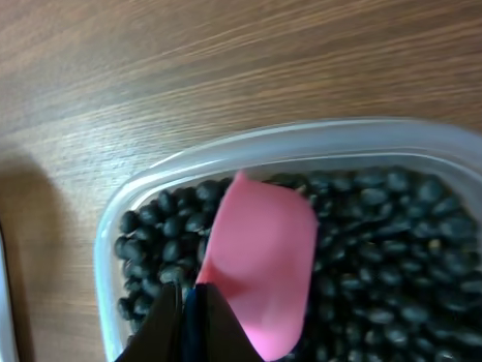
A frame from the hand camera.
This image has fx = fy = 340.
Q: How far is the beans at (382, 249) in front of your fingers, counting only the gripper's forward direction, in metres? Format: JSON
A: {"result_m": 0.040}
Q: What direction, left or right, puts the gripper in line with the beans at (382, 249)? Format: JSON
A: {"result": "right"}
